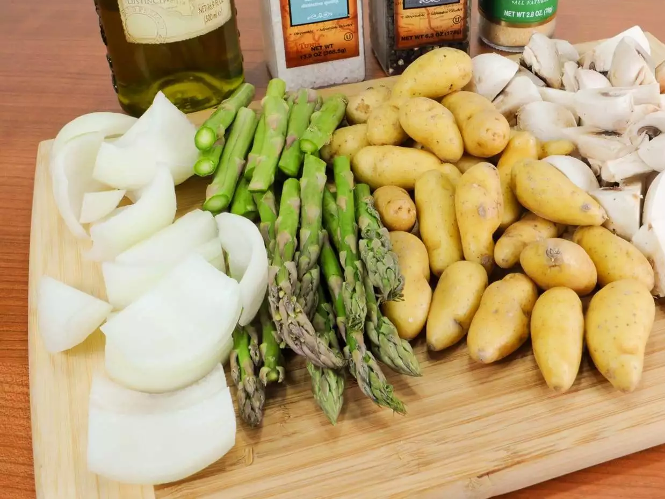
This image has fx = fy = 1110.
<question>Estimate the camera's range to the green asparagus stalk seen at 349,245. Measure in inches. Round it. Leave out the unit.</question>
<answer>20</answer>
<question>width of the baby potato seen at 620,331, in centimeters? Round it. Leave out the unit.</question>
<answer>3</answer>
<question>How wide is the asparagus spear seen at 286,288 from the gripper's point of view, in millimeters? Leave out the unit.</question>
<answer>11</answer>
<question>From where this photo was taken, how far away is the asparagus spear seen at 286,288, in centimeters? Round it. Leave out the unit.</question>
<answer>48</answer>
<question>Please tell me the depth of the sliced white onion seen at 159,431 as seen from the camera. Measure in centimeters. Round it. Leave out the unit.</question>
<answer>45</answer>
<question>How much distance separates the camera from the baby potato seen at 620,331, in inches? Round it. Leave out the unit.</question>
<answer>19</answer>
